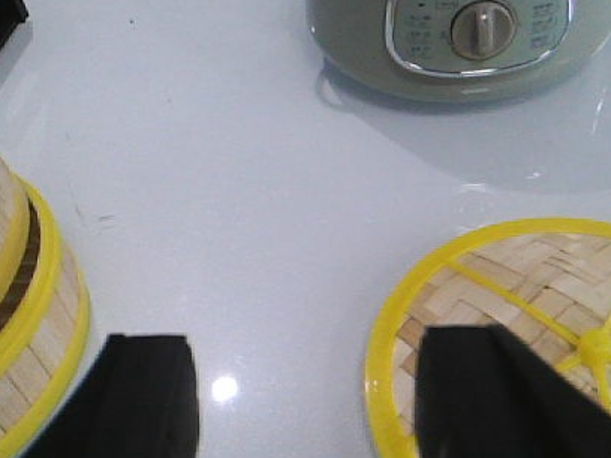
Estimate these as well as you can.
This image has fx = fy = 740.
Q: How far is the woven lid at column 584, row 359 from where the picture was taken?
A: 36.5 cm.
Q: is point column 476, row 285 nearer to camera compared to point column 505, row 162
A: Yes.
Q: camera to point column 14, row 205 distance pls
A: 37.4 cm.
Q: I'm trying to figure out if point column 204, row 90 or point column 12, row 412 is closer to the camera. Which?
A: Point column 12, row 412.
Q: In this image, which is closer: point column 39, row 280 or point column 78, row 277?
A: Point column 39, row 280.
